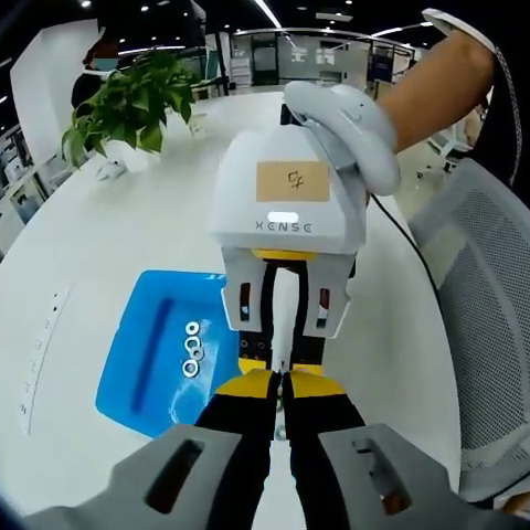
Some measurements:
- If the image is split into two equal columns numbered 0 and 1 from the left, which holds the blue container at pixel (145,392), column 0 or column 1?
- column 0
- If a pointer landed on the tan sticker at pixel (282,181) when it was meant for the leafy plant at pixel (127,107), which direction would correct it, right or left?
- left
